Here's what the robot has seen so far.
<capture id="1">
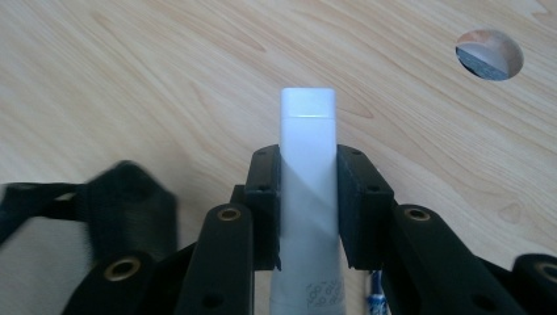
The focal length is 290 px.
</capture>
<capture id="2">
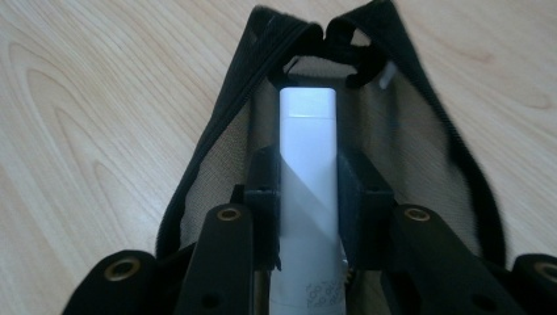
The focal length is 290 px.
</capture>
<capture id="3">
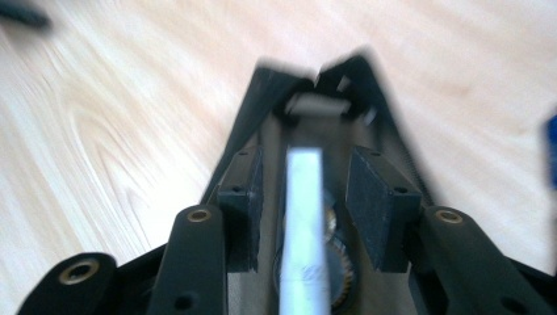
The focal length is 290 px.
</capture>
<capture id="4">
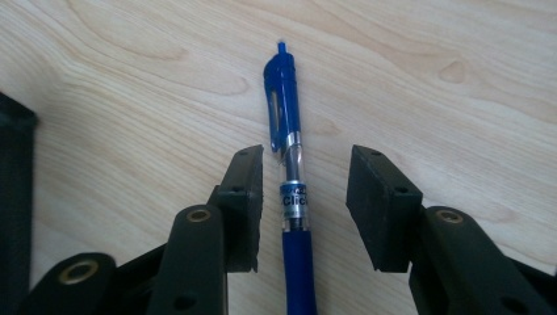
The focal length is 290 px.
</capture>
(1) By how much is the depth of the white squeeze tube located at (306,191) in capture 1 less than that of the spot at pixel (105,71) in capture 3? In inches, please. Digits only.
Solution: 6.1
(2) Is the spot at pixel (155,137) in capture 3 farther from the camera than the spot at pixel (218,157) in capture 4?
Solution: Yes.
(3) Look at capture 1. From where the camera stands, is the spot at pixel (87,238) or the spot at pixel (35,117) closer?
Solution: spot at pixel (87,238)
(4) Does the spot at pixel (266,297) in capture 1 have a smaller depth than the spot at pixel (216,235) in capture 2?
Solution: No.
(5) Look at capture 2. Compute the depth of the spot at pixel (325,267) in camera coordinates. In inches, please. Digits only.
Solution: 3.5
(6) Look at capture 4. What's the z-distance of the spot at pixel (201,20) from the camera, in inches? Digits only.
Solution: 6.5
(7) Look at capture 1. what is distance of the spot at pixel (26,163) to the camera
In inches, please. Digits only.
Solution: 7.8
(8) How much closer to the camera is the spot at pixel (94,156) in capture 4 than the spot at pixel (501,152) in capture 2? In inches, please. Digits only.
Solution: 0.9
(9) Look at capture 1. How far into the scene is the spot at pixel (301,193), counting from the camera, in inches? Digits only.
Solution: 3.7
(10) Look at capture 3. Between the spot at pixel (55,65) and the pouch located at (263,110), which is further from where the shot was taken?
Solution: spot at pixel (55,65)
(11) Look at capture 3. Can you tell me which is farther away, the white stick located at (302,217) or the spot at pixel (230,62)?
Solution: spot at pixel (230,62)
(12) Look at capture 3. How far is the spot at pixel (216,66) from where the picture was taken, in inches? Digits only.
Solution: 9.3
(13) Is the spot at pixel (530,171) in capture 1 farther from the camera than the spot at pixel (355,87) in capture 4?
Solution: Yes.
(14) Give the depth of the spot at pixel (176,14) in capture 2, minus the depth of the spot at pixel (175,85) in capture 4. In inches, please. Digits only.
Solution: 1.9
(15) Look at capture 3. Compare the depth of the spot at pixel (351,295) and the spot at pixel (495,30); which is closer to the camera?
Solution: spot at pixel (351,295)
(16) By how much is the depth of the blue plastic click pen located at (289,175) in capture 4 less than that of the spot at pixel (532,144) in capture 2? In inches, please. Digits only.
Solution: 1.5
